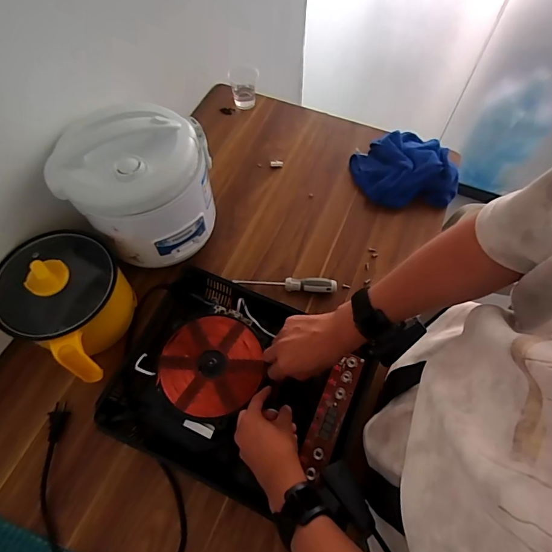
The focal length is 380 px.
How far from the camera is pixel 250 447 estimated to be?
0.442 meters

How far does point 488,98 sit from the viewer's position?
1.407 meters

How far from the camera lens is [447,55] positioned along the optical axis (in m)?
1.440

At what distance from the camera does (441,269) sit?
0.395m

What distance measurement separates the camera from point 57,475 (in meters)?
0.547

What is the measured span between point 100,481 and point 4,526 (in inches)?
4.83

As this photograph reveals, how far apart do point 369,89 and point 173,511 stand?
1.637m

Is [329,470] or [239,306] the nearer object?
[329,470]

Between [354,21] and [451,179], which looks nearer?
[451,179]

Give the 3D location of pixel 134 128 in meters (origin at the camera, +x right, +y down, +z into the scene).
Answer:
(-0.203, -0.211, 0.542)

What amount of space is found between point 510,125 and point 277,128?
1092 mm

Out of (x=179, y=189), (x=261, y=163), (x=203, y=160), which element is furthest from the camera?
(x=261, y=163)

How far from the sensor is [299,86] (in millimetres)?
1672

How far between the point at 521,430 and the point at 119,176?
521 mm

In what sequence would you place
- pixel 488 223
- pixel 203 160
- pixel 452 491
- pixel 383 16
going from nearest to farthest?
pixel 452 491
pixel 488 223
pixel 203 160
pixel 383 16

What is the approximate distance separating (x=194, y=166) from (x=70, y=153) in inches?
6.88

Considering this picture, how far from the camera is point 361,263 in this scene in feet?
2.302

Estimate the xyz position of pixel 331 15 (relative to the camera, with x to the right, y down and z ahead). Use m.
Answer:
(0.196, -0.923, 1.341)

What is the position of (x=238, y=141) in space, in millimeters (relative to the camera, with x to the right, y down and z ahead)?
(-86, -306, 862)

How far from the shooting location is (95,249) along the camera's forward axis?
600 mm

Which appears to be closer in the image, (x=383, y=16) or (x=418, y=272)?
(x=418, y=272)

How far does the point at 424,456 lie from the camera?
310 millimetres

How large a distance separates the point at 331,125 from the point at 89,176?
0.575 metres
